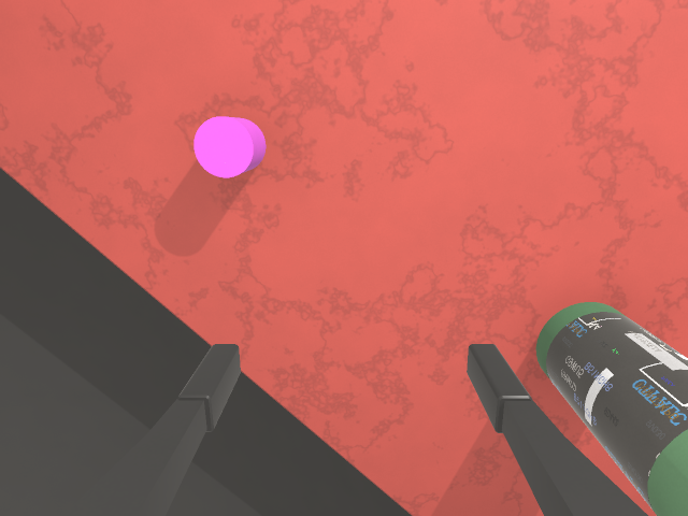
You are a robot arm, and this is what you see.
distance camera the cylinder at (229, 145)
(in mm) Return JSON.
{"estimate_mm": 209}
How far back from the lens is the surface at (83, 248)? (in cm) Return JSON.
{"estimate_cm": 48.3}
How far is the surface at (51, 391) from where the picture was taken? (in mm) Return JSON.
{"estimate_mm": 336}
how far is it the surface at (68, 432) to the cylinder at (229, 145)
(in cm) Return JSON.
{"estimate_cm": 26.1}
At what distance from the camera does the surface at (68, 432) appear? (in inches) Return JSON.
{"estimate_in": 12.7}
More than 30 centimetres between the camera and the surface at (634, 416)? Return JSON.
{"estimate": false}
